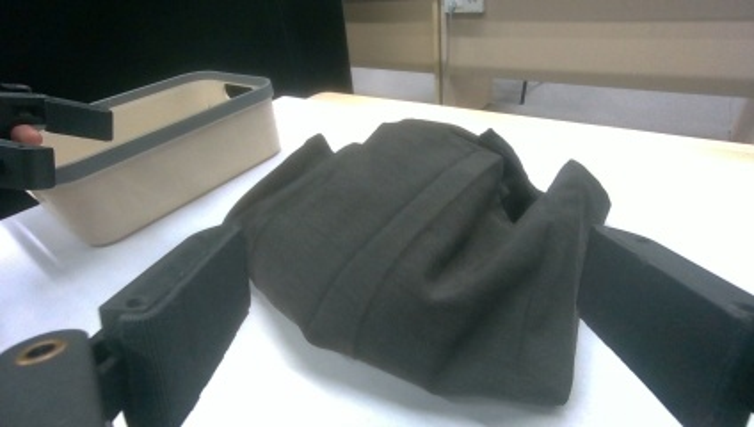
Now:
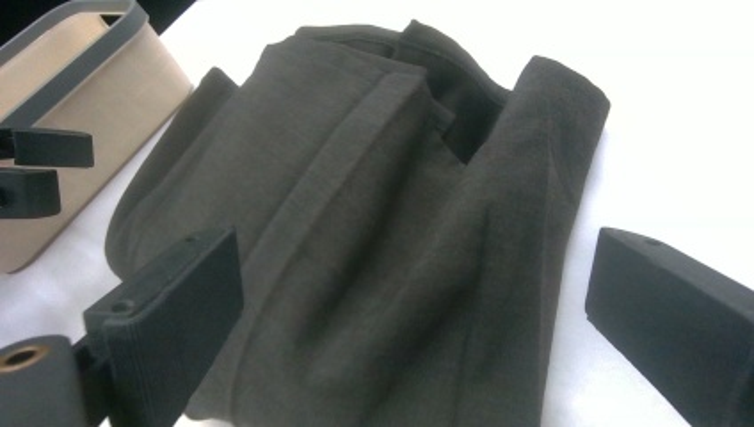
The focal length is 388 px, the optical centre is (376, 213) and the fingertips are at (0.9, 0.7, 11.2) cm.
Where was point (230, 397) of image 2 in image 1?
[362, 312]
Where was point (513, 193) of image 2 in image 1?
[562, 222]
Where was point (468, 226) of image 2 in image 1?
[537, 232]
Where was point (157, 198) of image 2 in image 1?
[280, 200]
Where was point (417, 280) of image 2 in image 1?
[505, 253]
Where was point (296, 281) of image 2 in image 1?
[423, 243]
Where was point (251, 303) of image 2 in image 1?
[387, 254]
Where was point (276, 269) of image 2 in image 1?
[408, 236]
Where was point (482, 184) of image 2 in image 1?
[544, 213]
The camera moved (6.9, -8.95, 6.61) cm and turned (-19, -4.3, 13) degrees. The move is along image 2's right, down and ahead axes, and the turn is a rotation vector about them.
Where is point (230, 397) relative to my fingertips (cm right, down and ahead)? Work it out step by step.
Same point in image 1: (362, 312)
Lens distortion: small
With the camera's turn undone = (362, 312) rotated by (19, 4.3, -13) degrees = (399, 180)
Parallax in y = 180 − 397 = -217 px
Pixels from centre = 180 − 213 = -33 px
Depth = (focal length × move down − pixels from centre × move ahead) / parallax = (388 × (-8.95) − (-33) × 6.61) / (-217) = (-3472.6 − (-218.13)) / (-217) = -3254.47 / (-217) = 15.0 cm
Right of the camera = (x − centre x) × depth / focal length = (230 − 376) × 15.0 / 388 = -5.6 cm
Down from the camera = (y − centre y) × depth / focal length = (397 − 213) × 15.0 / 388 = 7.1 cm
Offset = (right, down, depth) − fingertips = (-5.6, 7.1, 15.0) − (0.9, 0.7, 11.2) = (-6.5, 6.4, 3.8) cm
Would the fingertips close on that exact spot? no
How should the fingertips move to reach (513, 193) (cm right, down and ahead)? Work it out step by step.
Same point in image 1: (562, 222)
Lens distortion: small
With the camera's turn undone = (562, 222) rotated by (19, 4.3, -13) degrees = (595, 36)
Parallax in y = 36 − 193 = -157 px
Pixels from centre = 36 − 213 = -177 px
Depth = (focal length × move down − pixels from centre × move ahead) / parallax = (388 × (-8.95) − (-177) × 6.61) / (-157) = (-3472.6 − (-1169.97)) / (-157) = -2302.63 / (-157) = 14.7 cm
Right of the camera = (x − centre x) × depth / focal length = (513 − 376) × 14.7 / 388 = 5.2 cm
Down from the camera = (y − centre y) × depth / focal length = (193 − 213) × 14.7 / 388 = -0.8 cm
Offset = (right, down, depth) − fingertips = (5.2, -0.8, 14.7) − (0.9, 0.7, 11.2) = (4.3, -1.5, 3.5) cm
Would the fingertips close on that exact spot? no
